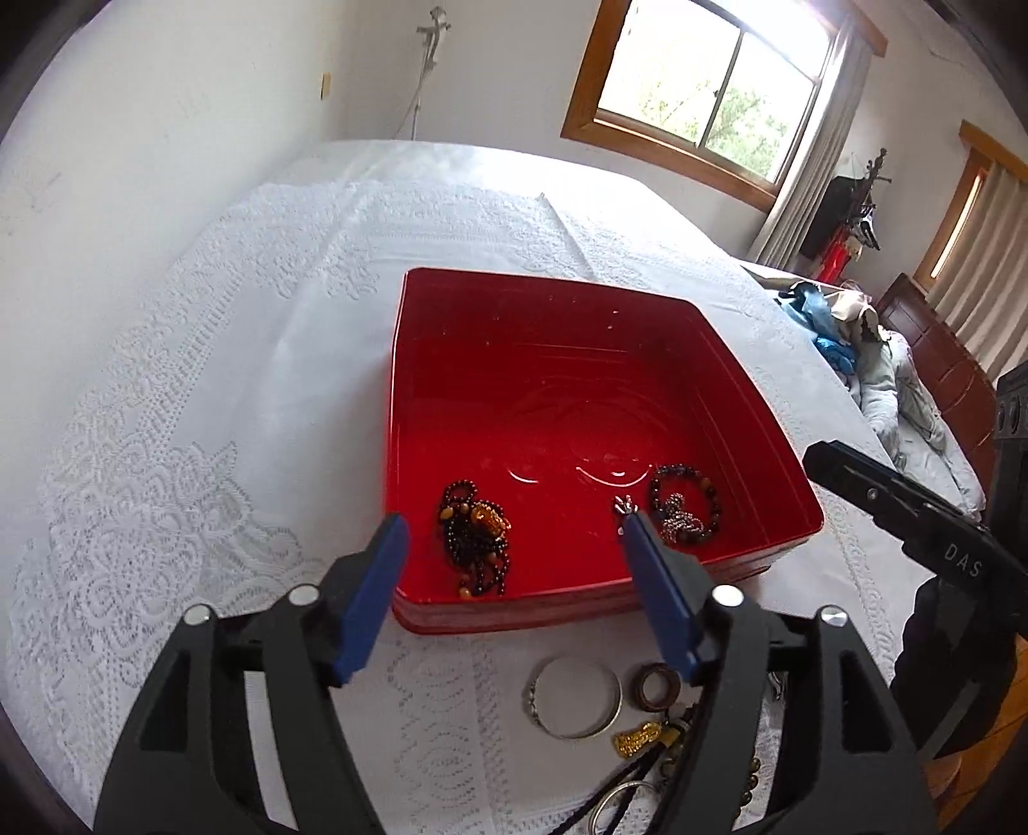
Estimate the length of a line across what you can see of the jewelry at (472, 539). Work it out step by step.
Actual size ≈ 3.5 cm
Edges: (444, 545), (507, 532)
Size in pixels = √((507 - 444)² + (545 - 532)²) = 64 px
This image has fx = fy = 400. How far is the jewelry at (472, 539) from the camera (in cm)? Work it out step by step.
Distance from the camera = focal length × actual size / size in pixels = 400 × 3.5 / 64 = 21.9 cm
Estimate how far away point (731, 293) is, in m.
0.549
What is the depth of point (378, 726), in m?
0.139
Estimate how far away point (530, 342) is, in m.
0.333
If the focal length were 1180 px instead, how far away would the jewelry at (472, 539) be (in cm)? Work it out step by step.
Distance from the camera = focal length × actual size / size in pixels = 1180 × 3.5 / 64 = 64.5 cm
